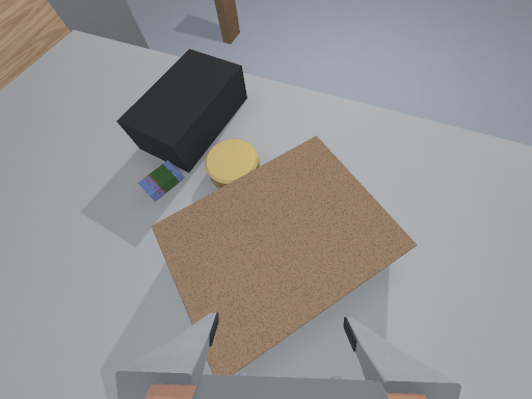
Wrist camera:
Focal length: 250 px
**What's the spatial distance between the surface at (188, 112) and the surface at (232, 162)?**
~0.103 meters.

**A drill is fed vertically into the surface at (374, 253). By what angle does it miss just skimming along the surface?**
~90 deg.

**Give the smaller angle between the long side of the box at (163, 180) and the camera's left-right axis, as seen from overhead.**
~45 deg.

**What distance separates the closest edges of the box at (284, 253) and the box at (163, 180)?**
~0.084 meters.

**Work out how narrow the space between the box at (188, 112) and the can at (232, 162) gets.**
~0.025 meters.

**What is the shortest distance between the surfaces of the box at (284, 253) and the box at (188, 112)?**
~0.104 meters.

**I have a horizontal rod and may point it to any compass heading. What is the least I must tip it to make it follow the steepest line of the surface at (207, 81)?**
~0 deg.

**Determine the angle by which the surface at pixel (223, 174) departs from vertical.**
~89 deg.

